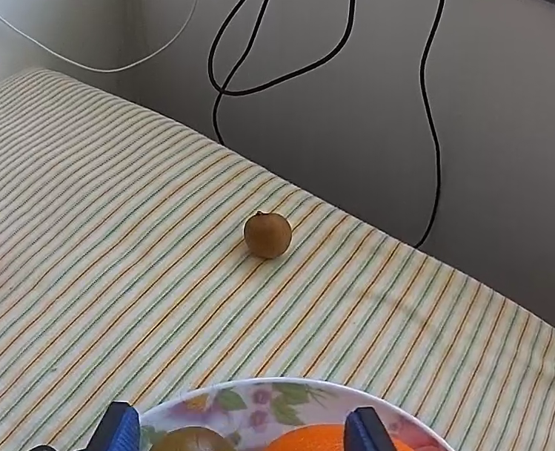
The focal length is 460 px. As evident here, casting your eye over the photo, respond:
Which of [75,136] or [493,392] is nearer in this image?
[493,392]

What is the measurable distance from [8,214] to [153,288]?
123mm

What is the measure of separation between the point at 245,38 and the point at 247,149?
0.436 feet

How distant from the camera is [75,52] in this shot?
0.468m

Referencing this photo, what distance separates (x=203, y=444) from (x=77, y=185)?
0.691ft

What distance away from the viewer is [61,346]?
203 mm

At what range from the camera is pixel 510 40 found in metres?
0.292

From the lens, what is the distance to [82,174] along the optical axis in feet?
0.966

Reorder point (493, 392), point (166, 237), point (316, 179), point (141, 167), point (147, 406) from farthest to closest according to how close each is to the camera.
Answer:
1. point (316, 179)
2. point (141, 167)
3. point (166, 237)
4. point (493, 392)
5. point (147, 406)

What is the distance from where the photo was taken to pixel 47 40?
430 millimetres

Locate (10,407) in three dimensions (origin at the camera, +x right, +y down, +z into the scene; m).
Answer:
(-0.125, 0.082, 0.175)

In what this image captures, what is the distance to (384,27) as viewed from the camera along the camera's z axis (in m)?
0.342

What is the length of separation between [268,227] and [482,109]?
0.710 feet

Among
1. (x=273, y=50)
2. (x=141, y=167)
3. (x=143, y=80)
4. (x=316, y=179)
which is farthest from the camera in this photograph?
(x=143, y=80)

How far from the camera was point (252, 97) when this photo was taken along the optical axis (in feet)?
1.511

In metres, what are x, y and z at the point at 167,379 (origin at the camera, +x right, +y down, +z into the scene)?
(-0.051, 0.071, 0.199)

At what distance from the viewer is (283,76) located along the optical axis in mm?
421

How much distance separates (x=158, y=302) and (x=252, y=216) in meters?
0.070

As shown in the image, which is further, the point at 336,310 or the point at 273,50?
the point at 273,50

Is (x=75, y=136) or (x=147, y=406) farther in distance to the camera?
(x=75, y=136)

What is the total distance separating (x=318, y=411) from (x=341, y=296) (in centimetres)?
8.5

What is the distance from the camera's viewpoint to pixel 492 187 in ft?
1.206

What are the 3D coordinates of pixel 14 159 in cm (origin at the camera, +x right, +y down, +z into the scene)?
(-19.5, -5.7, 30.3)
